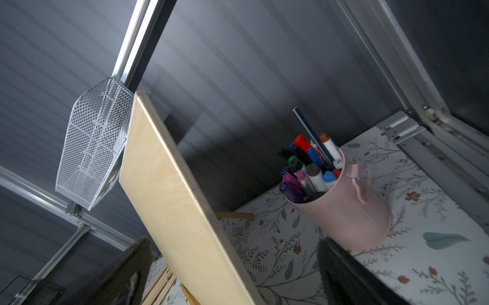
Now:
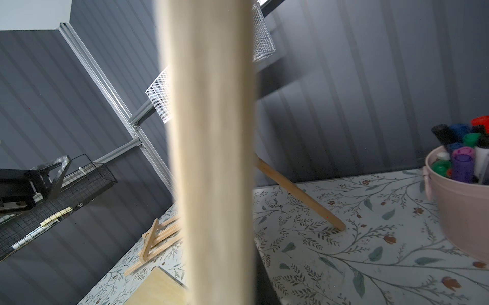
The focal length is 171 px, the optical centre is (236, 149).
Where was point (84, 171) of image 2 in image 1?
[24, 296]
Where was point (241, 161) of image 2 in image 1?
moved
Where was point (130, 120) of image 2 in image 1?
[67, 210]
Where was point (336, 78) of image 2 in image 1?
[219, 116]
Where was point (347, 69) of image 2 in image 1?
[222, 106]
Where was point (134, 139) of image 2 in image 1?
[79, 227]
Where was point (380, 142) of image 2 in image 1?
[280, 151]
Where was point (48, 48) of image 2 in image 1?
out of view
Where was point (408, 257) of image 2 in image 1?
[308, 264]
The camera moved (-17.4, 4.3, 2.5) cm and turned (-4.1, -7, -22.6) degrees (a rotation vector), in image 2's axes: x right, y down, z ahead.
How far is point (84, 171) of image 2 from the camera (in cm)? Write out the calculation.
Match in image 1: (24, 296)
Lens distortion: small, but non-square pixels can throw off triangulation
Depth by eye ~ 71.6 cm
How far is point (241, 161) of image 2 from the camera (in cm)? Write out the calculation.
Match in image 1: it moved, so can't triangulate
Depth by eye ~ 6.1 cm
